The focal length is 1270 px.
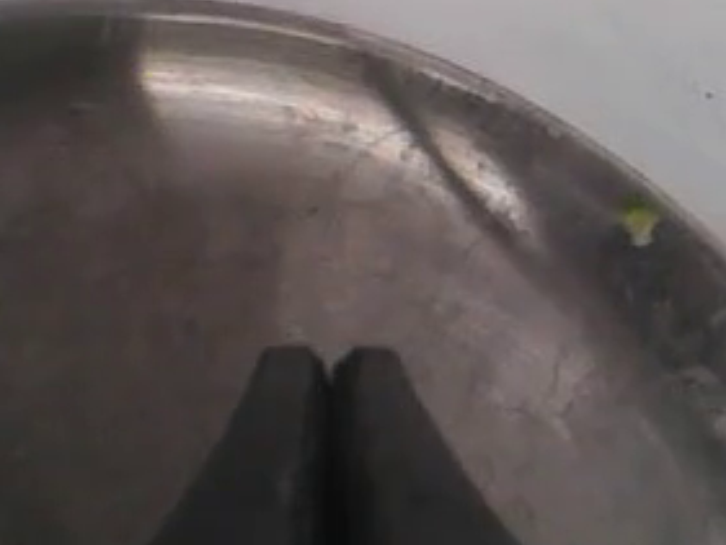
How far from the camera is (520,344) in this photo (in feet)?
0.691

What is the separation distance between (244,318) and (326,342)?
13 millimetres

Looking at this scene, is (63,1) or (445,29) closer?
(63,1)

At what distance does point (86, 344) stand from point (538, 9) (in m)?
0.110

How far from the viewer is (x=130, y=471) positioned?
0.186m

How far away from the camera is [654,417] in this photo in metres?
0.217

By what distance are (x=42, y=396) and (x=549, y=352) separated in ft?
0.267

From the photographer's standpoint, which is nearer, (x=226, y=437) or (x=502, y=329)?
(x=226, y=437)

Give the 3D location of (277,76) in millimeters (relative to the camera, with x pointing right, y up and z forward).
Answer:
(-14, 31, 202)

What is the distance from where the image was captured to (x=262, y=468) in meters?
0.094

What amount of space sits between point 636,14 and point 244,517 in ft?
0.609

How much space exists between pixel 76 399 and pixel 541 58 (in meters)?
0.107

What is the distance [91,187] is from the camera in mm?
188

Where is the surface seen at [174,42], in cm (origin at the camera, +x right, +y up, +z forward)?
(-2.9, 3.6, 19.4)

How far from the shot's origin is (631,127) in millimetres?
239

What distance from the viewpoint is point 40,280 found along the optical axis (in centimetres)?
18.2

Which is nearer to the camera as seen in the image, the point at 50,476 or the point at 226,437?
the point at 226,437

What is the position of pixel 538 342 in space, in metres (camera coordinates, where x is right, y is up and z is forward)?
(0.029, -0.011, 0.212)

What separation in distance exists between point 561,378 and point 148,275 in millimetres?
70

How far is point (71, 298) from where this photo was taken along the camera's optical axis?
184mm

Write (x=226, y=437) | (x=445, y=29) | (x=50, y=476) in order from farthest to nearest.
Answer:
(x=445, y=29), (x=50, y=476), (x=226, y=437)

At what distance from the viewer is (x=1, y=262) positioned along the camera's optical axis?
0.590 feet

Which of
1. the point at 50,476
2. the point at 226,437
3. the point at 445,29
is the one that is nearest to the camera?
the point at 226,437
